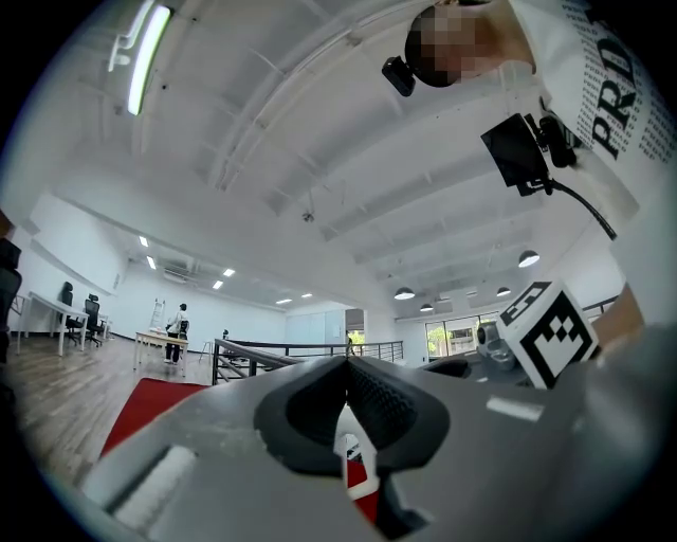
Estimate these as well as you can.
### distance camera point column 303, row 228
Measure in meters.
about 3.468 m

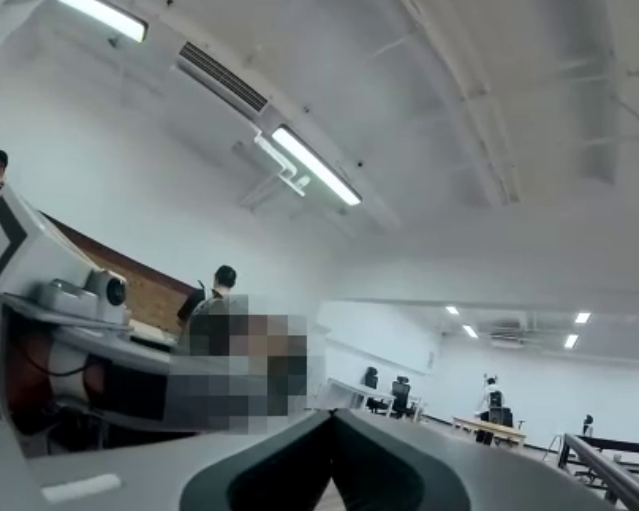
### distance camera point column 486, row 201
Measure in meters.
about 2.473 m

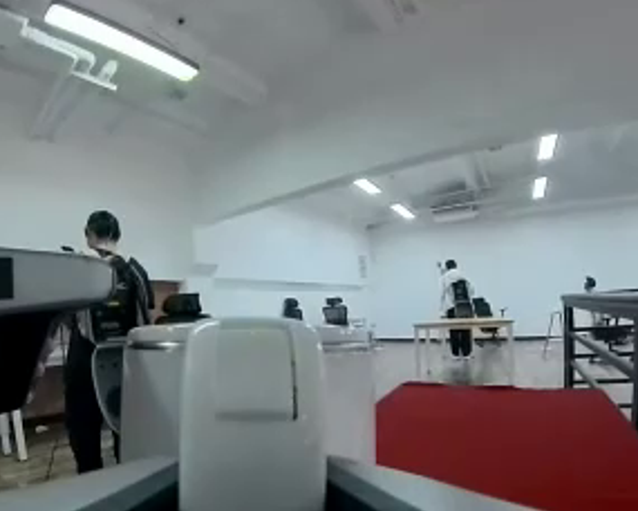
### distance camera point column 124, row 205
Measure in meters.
about 3.049 m

